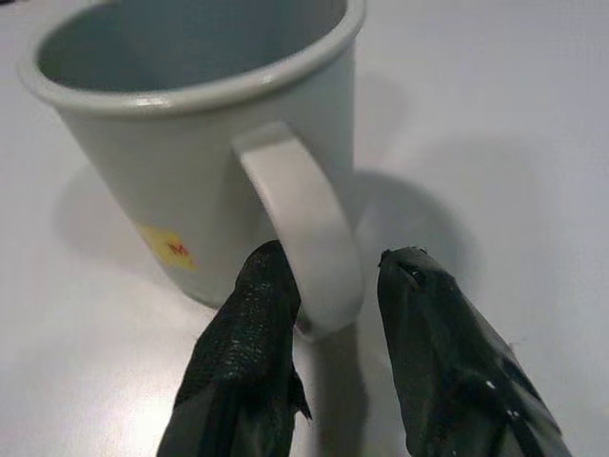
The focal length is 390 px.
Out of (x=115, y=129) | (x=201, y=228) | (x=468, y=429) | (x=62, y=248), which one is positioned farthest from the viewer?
(x=62, y=248)

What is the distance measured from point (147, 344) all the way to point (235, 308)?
7.7 centimetres

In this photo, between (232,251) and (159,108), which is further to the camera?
(232,251)

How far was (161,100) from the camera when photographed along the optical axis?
0.074m

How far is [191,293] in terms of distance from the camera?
5.13 inches

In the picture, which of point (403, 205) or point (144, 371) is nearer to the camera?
point (144, 371)

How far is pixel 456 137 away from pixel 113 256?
0.519ft

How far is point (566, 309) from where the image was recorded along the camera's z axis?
0.412 feet

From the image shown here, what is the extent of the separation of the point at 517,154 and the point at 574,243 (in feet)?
0.161

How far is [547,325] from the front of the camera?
0.123 metres

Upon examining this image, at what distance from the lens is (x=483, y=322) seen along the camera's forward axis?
0.222ft

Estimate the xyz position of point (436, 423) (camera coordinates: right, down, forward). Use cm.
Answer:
(2.1, 3.2, 6.4)

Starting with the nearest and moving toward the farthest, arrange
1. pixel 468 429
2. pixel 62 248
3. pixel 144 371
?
pixel 468 429 < pixel 144 371 < pixel 62 248

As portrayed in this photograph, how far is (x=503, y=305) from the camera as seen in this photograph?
129mm

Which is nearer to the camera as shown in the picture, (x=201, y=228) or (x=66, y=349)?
(x=201, y=228)

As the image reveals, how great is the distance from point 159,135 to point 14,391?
0.344ft

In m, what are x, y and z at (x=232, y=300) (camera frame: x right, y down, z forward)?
(-0.014, 0.013, 0.072)

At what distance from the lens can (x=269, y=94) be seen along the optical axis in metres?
0.077

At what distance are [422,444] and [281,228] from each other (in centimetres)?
4.5

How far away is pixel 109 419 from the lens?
0.379 feet

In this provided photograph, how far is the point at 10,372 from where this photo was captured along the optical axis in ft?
0.418

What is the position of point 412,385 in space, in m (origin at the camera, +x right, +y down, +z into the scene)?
(0.020, 0.029, 0.073)

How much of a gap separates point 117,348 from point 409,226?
11.4 centimetres
